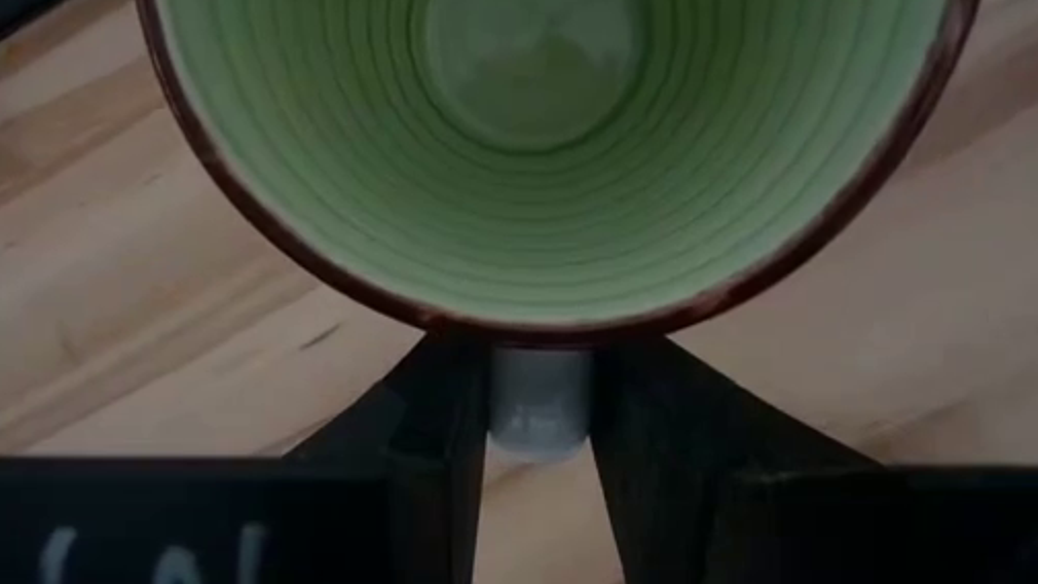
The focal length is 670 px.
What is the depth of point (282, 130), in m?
0.085
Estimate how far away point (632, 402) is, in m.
0.078
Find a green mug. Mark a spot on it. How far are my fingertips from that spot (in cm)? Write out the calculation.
Where the fingertips would meet: pixel (545, 338), depth ≈ 11.0 cm
Green mug: pixel (553, 68), depth ≈ 12.8 cm
Forward = object depth - fingertip depth = 12.8 - 11.0 = 1.8 cm
Right of the fingertips ≈ 0.3 cm
Down from the fingertips ≈ -4.8 cm
Straight-line distance = √(forward² + right² + down²) = √(1.8² + 0.3² + (-4.8)²) = 5.1 cm
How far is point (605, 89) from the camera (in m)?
0.126
